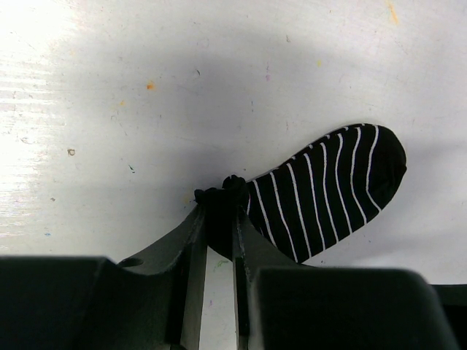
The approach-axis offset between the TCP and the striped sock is 0.9 inches.
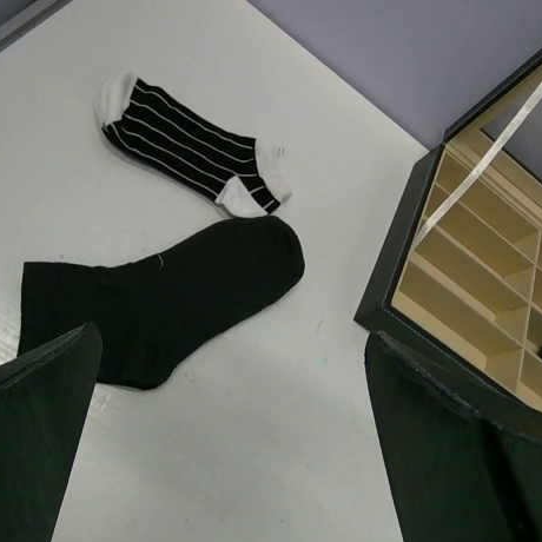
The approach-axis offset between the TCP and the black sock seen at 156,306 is 5.5 inches.
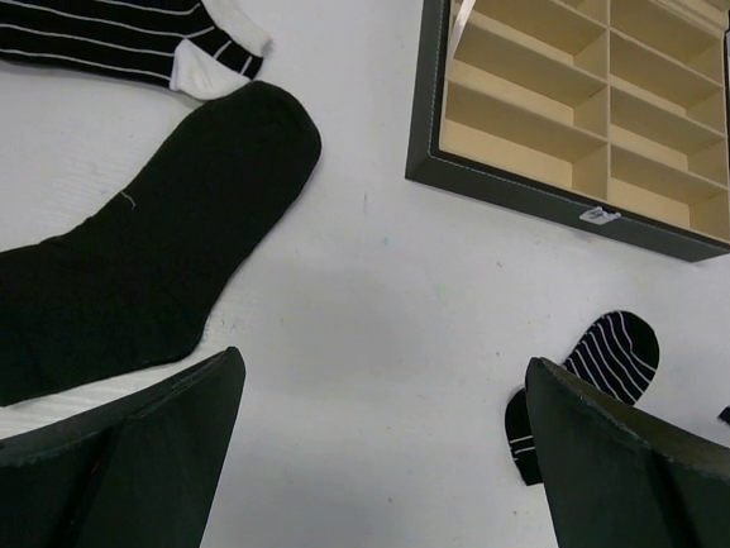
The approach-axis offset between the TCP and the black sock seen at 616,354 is 6.8 inches.
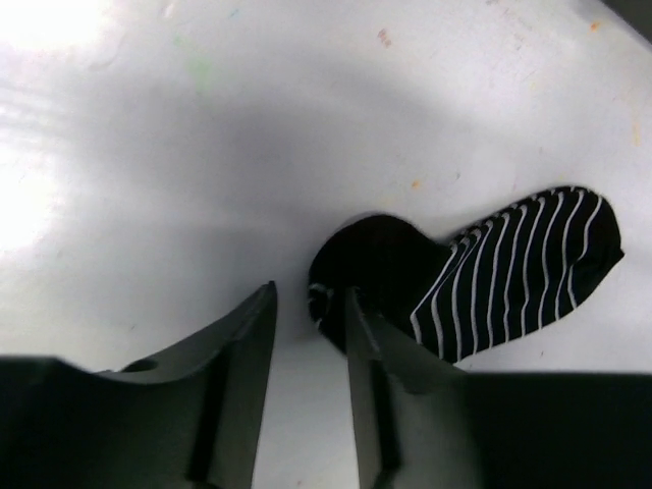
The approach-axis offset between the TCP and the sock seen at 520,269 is 1.4 inches.
